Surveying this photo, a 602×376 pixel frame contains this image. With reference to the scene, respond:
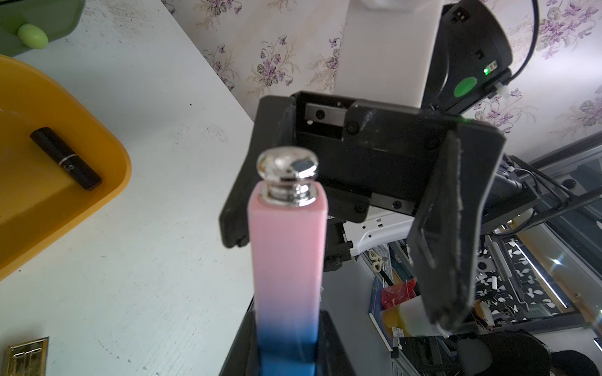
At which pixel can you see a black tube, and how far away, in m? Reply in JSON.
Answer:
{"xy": [67, 157], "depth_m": 0.264}

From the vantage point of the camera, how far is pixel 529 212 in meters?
0.36

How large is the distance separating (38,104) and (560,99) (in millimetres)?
932

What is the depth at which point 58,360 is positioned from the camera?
205 millimetres

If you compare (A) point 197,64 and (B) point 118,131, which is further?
(A) point 197,64

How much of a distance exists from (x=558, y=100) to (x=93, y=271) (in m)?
0.91

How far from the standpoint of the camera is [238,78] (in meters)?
0.69

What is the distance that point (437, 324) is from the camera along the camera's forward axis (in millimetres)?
70

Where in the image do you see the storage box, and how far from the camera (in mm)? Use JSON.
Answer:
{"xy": [116, 156], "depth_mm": 272}

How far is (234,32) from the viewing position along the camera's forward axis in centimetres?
63.8

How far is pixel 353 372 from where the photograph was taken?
63mm

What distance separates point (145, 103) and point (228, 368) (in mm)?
464

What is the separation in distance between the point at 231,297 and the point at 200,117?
0.35m

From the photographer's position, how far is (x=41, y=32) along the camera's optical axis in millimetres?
272

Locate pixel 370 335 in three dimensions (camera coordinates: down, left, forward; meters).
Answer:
(0.396, -0.198, 0.655)

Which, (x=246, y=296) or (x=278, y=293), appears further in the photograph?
(x=246, y=296)

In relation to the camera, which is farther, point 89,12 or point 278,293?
point 89,12

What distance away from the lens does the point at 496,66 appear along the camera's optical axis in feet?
0.53

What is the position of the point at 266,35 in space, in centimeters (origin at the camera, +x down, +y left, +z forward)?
(-38.3, 9.3, 62.8)
